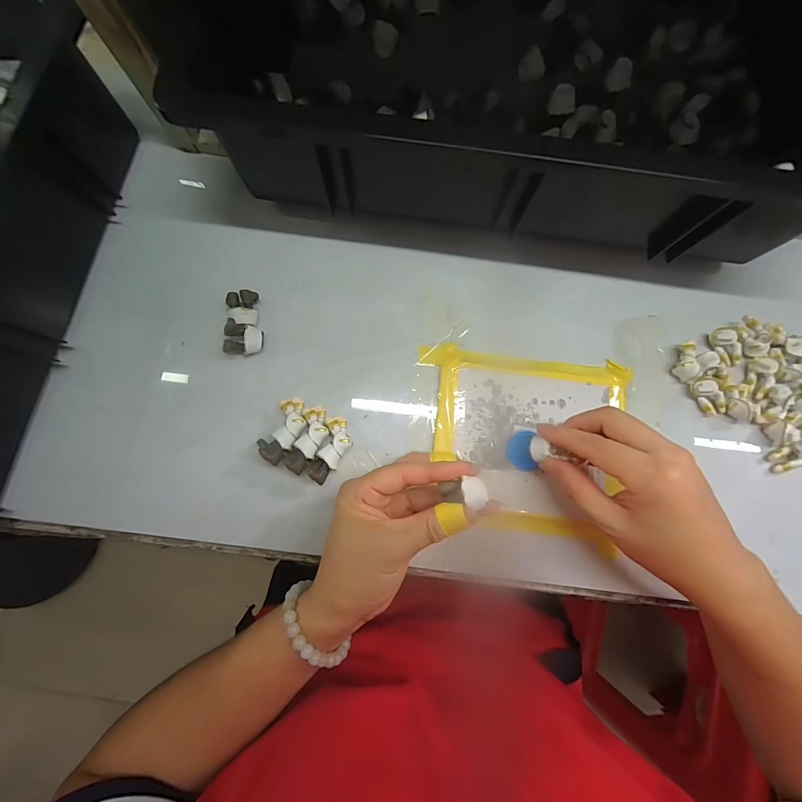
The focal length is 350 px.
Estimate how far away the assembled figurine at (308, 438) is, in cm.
26.1
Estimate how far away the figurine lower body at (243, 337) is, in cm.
28.2
